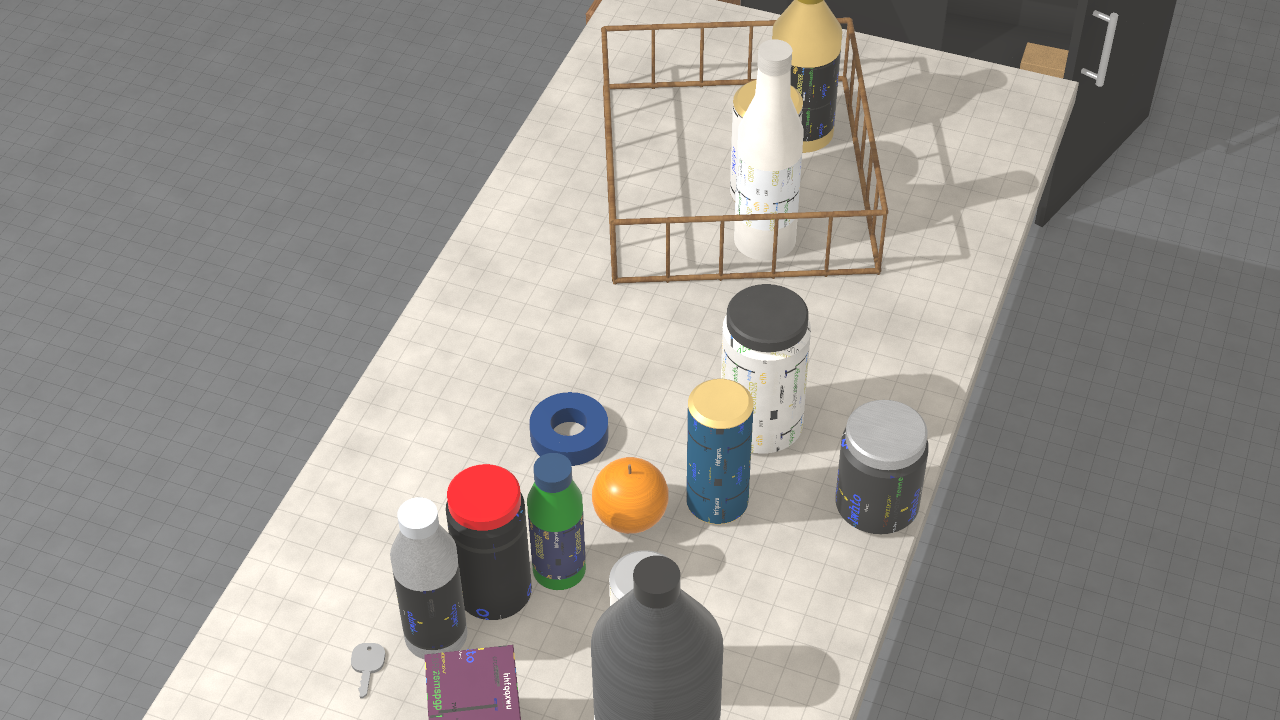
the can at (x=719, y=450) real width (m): 0.05
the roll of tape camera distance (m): 1.71
